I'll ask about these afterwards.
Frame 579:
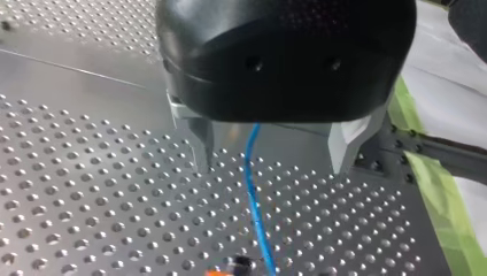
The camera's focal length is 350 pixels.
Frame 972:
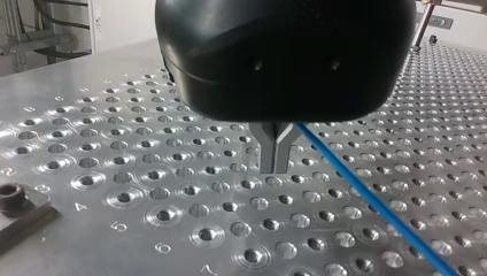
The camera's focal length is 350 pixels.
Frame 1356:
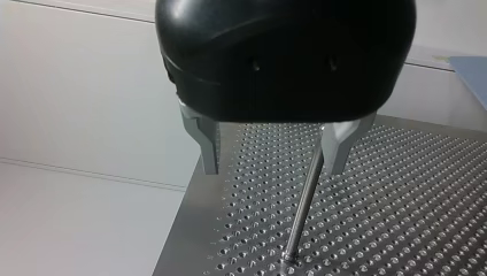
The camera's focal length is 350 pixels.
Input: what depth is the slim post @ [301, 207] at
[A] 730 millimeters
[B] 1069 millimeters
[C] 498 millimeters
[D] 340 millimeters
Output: D
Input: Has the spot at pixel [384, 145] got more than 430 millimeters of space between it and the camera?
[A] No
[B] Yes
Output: B
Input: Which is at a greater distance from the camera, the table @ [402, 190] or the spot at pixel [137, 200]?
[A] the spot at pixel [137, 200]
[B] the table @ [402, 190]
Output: A
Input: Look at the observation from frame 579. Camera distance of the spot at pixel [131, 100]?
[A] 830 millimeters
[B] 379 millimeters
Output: B
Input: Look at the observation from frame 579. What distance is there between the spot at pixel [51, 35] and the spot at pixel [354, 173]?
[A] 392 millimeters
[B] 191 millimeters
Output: A
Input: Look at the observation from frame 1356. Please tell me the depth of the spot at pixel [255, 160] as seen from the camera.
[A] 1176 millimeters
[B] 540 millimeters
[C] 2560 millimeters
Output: B
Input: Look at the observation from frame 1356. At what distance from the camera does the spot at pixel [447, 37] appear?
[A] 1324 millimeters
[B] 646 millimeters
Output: A
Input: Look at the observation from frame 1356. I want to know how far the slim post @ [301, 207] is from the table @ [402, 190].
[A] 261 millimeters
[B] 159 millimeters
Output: A
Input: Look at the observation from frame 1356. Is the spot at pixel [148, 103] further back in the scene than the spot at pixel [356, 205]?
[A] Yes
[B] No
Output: A
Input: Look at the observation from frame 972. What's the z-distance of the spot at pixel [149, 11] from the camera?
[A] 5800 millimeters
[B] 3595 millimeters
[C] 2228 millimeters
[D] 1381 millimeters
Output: D
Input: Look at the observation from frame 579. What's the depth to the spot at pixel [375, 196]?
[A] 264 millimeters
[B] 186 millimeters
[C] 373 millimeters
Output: C
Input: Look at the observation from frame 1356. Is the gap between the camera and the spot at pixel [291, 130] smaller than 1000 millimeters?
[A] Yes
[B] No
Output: A
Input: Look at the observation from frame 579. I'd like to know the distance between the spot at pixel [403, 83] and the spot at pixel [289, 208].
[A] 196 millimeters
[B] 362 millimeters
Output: B
